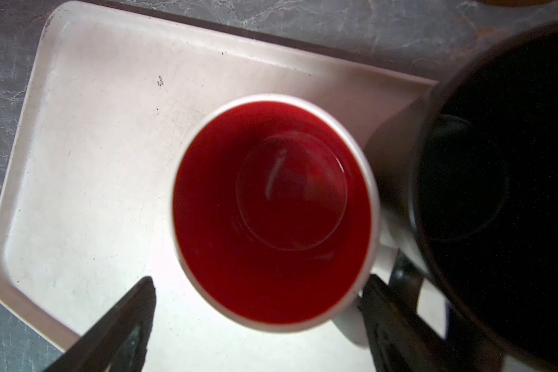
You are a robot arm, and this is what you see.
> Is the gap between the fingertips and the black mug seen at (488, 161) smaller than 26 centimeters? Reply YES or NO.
YES
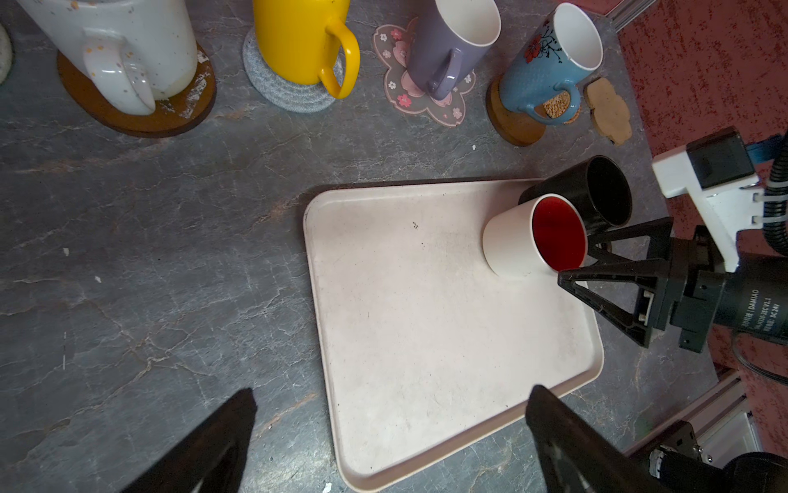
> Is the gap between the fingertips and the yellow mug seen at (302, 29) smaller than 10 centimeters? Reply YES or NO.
NO
